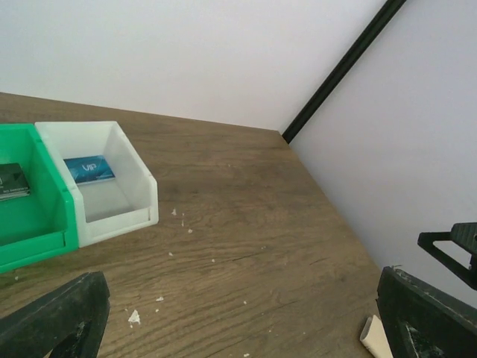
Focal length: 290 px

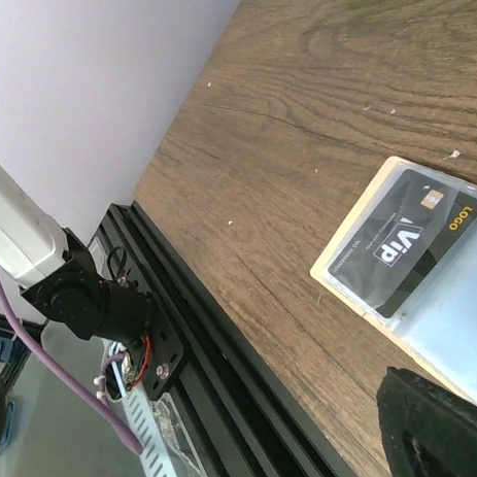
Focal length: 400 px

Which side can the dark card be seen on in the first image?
Left.

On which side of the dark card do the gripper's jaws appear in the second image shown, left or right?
Left.

